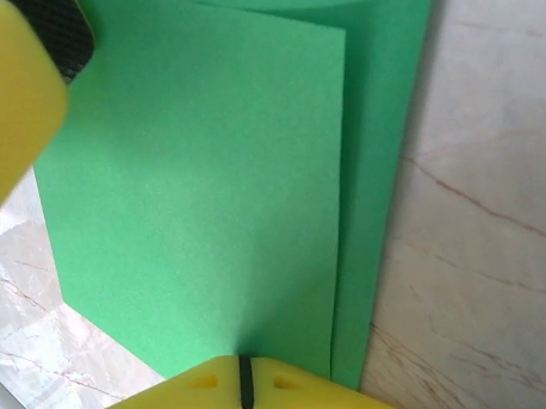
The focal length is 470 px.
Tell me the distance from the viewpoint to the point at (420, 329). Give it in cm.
6.6

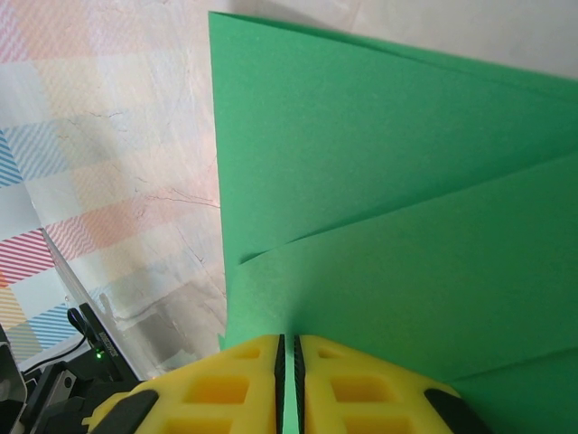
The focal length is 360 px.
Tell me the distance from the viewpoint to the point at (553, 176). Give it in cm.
4.0

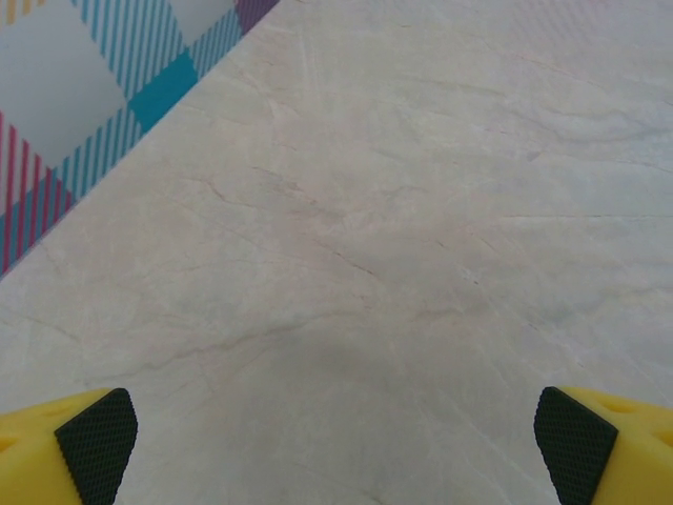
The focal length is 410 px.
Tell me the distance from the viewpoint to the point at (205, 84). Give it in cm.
32.6

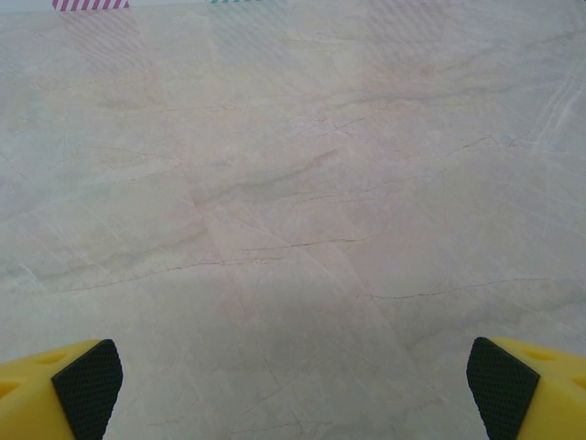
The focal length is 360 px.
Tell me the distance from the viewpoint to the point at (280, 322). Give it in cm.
16.7

